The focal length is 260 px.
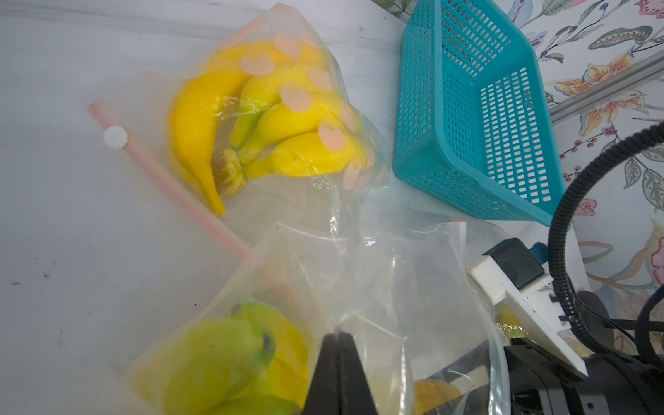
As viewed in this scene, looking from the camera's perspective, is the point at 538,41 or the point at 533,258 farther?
the point at 538,41

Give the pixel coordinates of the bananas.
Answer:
(211, 362)

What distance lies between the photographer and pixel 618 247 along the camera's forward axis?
580 mm

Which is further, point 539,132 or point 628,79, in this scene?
point 628,79

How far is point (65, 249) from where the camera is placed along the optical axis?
0.177 meters

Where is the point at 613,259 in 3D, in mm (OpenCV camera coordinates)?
(652, 113, 585)

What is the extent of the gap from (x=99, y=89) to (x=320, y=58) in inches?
7.05

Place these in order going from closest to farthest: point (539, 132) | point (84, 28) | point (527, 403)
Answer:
1. point (527, 403)
2. point (84, 28)
3. point (539, 132)

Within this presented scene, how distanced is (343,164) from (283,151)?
0.048 m

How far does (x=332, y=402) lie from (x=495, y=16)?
0.567m

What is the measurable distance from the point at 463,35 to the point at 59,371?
620 millimetres

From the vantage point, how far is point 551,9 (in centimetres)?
47.1

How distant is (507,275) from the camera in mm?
201

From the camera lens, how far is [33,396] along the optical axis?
157mm

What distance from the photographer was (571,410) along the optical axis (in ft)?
0.497

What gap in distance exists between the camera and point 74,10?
21.5 cm

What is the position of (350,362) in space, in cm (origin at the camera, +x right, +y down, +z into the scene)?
(0.6, 4.3, 7.9)

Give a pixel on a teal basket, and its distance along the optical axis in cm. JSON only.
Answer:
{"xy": [473, 97], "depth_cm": 50.4}

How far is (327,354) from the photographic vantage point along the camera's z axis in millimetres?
82
